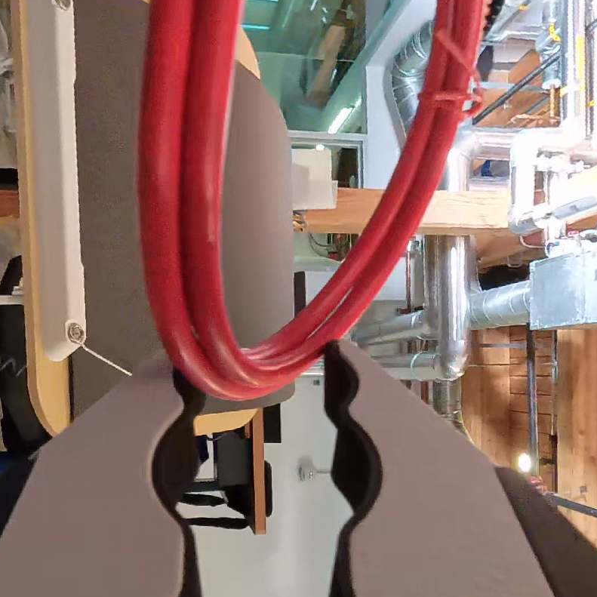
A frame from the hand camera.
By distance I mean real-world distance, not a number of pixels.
est. distance the point at (74,188) to the point at (74,93) - 6 centimetres
estimated 3D distance, the point at (363,459) to the point at (399,268) - 450 centimetres
depth of the point at (74,93) - 39 centimetres
distance from camera to the point at (399,268) - 454 centimetres
the point at (363,459) camera depth - 10 centimetres
